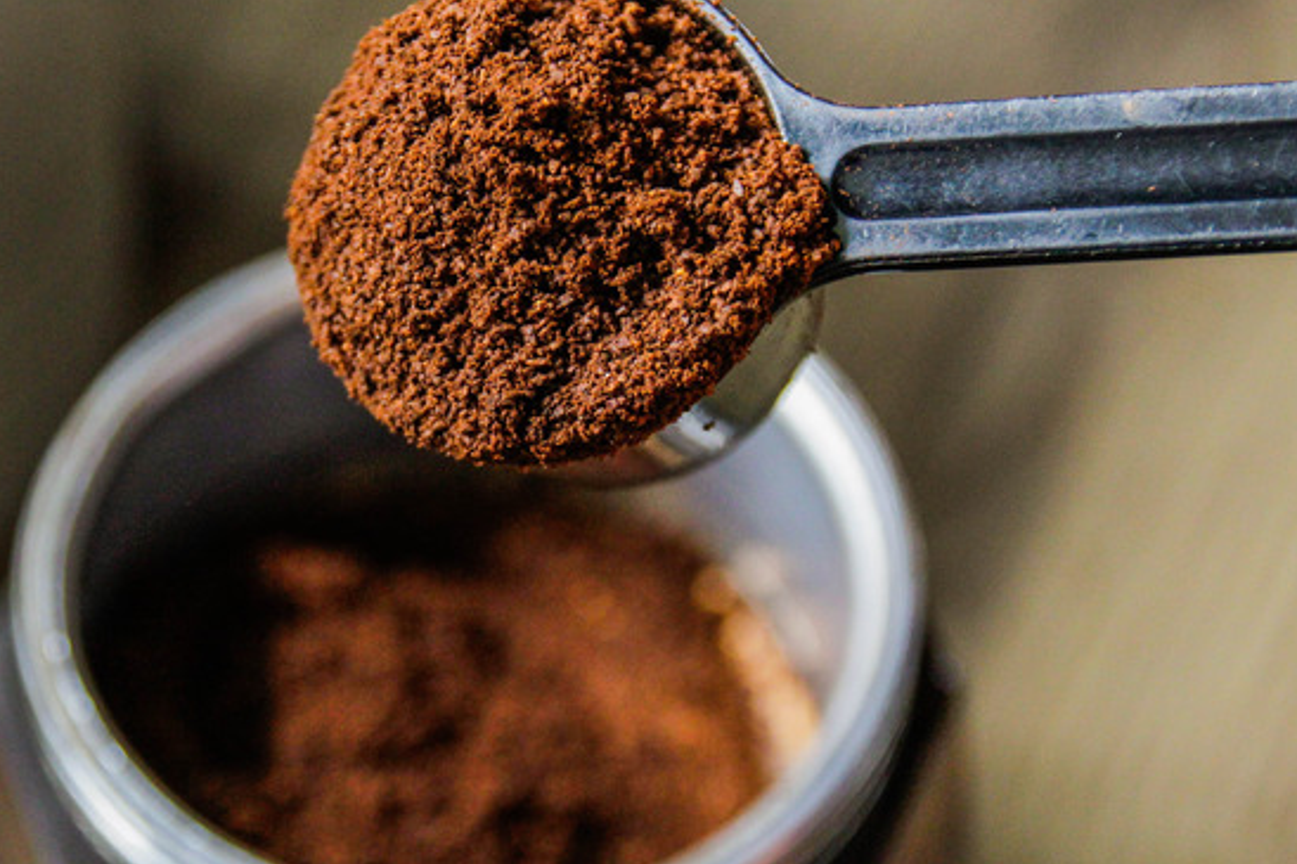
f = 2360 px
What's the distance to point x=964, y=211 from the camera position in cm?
About 12.6 centimeters.
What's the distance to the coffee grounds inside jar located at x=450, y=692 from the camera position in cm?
About 16.5 centimeters.
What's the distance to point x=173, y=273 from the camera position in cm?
About 20.4 centimeters.
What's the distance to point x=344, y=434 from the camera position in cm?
About 17.6 centimeters.
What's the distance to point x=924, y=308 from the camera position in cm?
About 20.0 centimeters.
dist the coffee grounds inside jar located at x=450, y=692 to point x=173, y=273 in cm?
About 5.7 centimeters.
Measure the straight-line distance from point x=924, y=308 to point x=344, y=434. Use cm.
About 5.3 centimeters.
